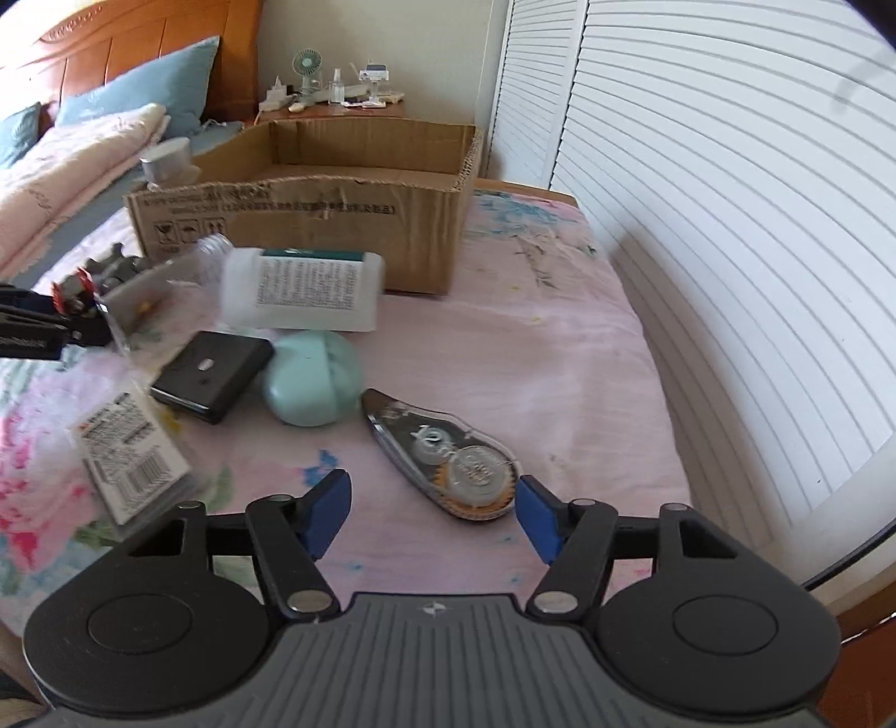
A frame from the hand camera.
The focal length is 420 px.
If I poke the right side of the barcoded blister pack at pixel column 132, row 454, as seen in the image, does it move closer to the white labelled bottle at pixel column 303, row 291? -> No
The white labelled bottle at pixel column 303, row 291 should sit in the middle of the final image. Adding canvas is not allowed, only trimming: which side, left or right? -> Right
